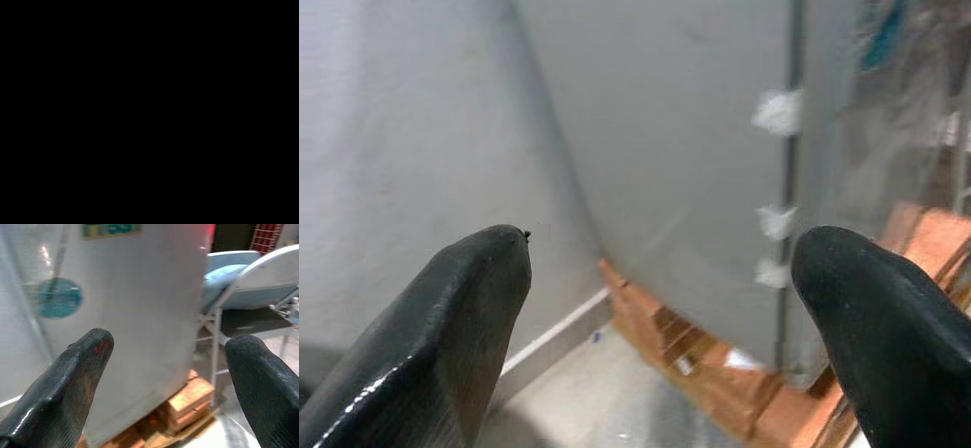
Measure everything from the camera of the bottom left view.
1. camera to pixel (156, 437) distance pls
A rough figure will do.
0.78 meters
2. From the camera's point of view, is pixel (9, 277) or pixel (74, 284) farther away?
Pixel (74, 284)
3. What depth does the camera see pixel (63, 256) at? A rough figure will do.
0.28 meters
